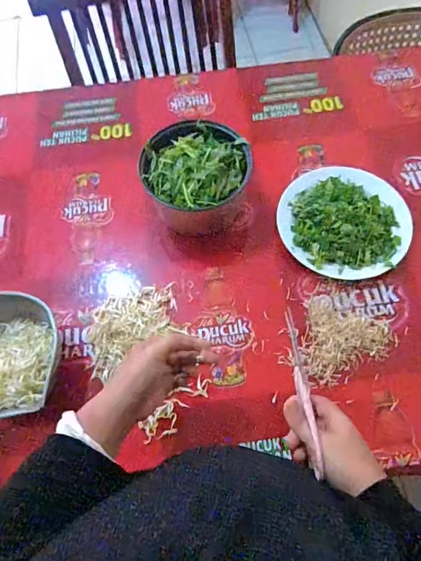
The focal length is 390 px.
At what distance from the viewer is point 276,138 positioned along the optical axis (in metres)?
0.771

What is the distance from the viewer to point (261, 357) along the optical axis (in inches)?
23.56

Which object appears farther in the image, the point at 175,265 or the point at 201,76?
the point at 201,76

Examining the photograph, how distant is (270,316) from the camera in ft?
2.042

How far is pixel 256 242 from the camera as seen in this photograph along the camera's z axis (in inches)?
27.25

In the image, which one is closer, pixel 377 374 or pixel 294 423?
pixel 294 423

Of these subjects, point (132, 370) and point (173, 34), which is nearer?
point (132, 370)

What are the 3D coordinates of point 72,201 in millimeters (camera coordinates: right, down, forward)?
(-253, -146, 724)

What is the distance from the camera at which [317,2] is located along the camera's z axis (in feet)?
5.854

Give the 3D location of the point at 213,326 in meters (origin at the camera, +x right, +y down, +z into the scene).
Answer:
(0.005, 0.072, 0.624)

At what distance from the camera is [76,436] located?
37.9 cm

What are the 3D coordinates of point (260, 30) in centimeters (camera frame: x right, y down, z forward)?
(24.3, -122.6, 193.1)

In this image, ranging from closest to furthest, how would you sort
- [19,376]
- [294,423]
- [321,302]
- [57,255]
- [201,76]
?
[294,423], [19,376], [321,302], [57,255], [201,76]

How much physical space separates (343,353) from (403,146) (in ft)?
1.419

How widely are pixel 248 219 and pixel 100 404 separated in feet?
1.390

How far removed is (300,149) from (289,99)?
128mm

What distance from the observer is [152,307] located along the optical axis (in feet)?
2.055

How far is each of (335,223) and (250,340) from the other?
231 mm

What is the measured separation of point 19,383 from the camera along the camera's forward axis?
557mm

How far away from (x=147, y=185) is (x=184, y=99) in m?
0.300

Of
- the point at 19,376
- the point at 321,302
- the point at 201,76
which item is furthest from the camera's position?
the point at 201,76

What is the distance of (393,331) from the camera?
60.4 centimetres

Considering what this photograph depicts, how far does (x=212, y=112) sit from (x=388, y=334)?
21.12 inches
